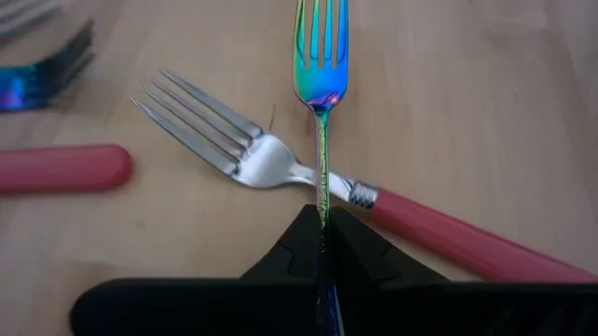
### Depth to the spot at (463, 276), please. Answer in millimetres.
117 mm.

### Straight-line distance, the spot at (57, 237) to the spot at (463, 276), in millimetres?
158 mm.

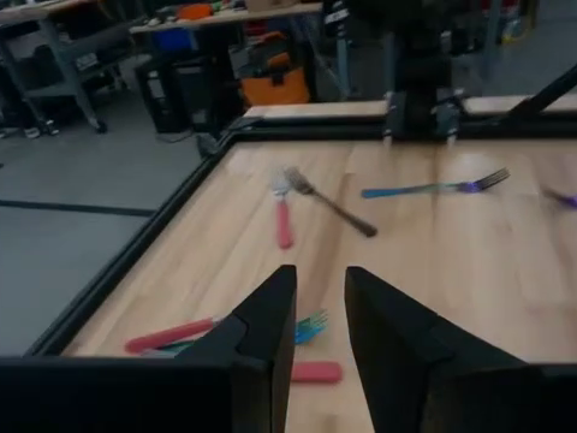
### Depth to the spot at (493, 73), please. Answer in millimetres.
2983 mm.

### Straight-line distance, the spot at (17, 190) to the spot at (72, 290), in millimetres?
1444 mm.

